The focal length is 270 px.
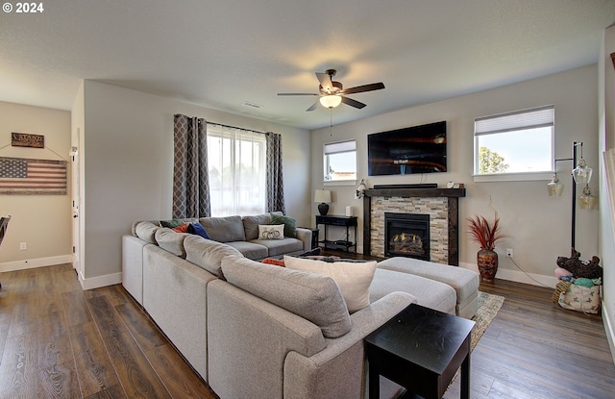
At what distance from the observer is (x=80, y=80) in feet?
11.8

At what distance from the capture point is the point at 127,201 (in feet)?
12.9

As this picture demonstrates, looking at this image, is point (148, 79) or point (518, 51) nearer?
point (518, 51)

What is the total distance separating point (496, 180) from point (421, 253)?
1.63 metres

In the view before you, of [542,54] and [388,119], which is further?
[388,119]

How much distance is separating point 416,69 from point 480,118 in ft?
5.15

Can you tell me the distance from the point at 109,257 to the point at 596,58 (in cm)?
654

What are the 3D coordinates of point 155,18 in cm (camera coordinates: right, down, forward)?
(-129, -153, 232)

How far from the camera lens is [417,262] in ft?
10.1

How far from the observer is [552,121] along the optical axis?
11.8ft

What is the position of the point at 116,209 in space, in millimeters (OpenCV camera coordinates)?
(-2684, 135, 3850)

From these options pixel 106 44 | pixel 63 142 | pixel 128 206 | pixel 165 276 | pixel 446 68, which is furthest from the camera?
pixel 63 142

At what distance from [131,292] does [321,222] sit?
3608 mm

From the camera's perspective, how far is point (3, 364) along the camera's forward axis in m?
2.04

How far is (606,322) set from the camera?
8.05 ft

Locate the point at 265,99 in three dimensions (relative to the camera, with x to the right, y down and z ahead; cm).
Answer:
(-66, -159, 435)

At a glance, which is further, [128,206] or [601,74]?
[128,206]

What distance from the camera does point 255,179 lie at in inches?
215

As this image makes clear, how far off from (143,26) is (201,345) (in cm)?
268

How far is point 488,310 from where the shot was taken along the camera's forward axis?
292 cm

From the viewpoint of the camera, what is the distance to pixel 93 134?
3.67 m

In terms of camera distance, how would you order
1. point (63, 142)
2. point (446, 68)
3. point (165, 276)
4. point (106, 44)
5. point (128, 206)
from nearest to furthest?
1. point (165, 276)
2. point (106, 44)
3. point (446, 68)
4. point (128, 206)
5. point (63, 142)

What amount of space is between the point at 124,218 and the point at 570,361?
506 centimetres
